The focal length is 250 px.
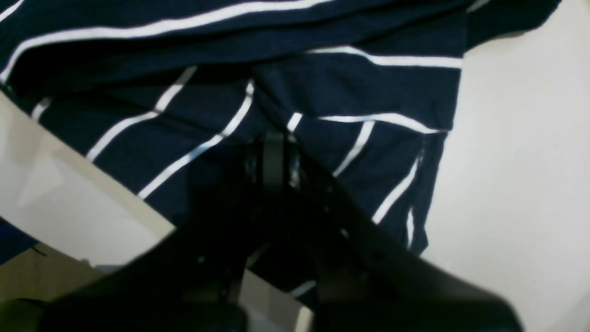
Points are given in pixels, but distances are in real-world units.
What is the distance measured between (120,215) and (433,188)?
0.156 m

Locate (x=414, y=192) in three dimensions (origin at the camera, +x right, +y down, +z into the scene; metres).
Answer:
(0.057, 0.013, 0.121)

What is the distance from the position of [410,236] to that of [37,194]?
0.183 meters

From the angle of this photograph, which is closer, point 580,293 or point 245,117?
point 245,117

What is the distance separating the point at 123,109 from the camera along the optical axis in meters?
0.103

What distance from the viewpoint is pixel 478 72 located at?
0.115m

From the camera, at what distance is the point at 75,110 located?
99mm

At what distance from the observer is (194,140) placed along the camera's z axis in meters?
0.105

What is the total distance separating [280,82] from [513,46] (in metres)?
0.108

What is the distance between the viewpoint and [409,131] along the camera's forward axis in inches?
4.47

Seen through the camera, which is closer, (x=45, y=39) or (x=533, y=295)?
(x=45, y=39)

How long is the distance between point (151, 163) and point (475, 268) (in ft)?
0.584

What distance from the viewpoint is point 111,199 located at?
0.396ft

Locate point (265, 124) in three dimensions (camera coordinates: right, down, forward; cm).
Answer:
(-1.3, -1.8, 10.8)

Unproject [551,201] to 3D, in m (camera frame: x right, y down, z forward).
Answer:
(0.140, 0.019, 0.136)

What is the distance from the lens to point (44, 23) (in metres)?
0.089

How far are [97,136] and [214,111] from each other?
4.6 centimetres

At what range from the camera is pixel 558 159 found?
130 millimetres

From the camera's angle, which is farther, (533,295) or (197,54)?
(533,295)

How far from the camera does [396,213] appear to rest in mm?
118

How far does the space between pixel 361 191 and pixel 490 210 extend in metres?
0.080
